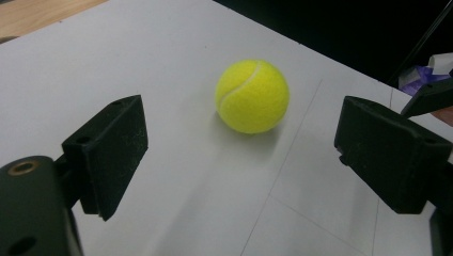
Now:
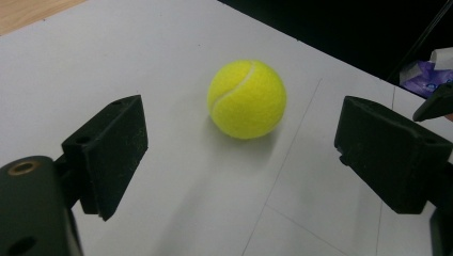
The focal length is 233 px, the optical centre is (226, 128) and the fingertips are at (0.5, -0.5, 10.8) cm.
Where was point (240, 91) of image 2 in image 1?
[247, 88]
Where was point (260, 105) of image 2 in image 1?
[265, 100]
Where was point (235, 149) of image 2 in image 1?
[241, 144]
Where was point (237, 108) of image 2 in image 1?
[244, 103]
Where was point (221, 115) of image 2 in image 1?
[228, 111]
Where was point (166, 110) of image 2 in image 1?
[174, 107]
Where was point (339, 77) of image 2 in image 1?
[339, 78]
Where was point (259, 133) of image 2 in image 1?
[263, 128]
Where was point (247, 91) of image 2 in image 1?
[253, 87]
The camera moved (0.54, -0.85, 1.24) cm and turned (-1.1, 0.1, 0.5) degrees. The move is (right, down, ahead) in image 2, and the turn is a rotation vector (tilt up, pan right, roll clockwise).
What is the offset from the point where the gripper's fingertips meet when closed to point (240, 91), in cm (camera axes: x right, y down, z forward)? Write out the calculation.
In image 1: (247, 88)
Lens distortion: small
With the camera's turn undone = (247, 88) rotated by (1.1, -0.1, -0.5) degrees = (246, 83)
Parallax in y = 83 − 91 = -8 px, too small to triangulate
Estimated depth ≈ 16.9 cm
Right of the camera = (x − centre x) × depth ÷ focal length = (240 − 226) × 16.9 ÷ 233 = 1.0 cm
Down from the camera = (y − centre y) × depth ÷ focal length = (91 − 128) × 16.9 ÷ 233 = -2.7 cm
From the fingertips = (right, down, depth) − fingertips = (1.0, -2.7, 16.9) − (0.5, -0.5, 10.8) = (0.5, -2.2, 6.1) cm
Between the fingers? no
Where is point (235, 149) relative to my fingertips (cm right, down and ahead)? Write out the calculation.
In image 1: (241, 144)
Lens distortion: small
With the camera's turn undone = (241, 144) rotated by (1.1, -0.1, -0.5) degrees = (241, 139)
Parallax in y = 139 − 149 = -10 px
Pixels from centre = 139 − 128 = 11 px
Depth = (focal length × move down − pixels from centre × move ahead) ÷ parallax = (233 × (-0.85) − 11 × 1.24) ÷ (-10) = (-198.05 − 13.64) ÷ (-10) = -211.69 ÷ (-10) = 21.2 cm
Right of the camera = (x − centre x) × depth ÷ focal length = (235 − 226) × 21.2 ÷ 233 = 0.8 cm
Down from the camera = (y − centre y) × depth ÷ focal length = (149 − 128) × 21.2 ÷ 233 = 1.9 cm
From the fingertips = (right, down, depth) − fingertips = (0.8, 1.9, 21.2) − (0.5, -0.5, 10.8) = (0.3, 2.4, 10.4) cm
Between the fingers? no
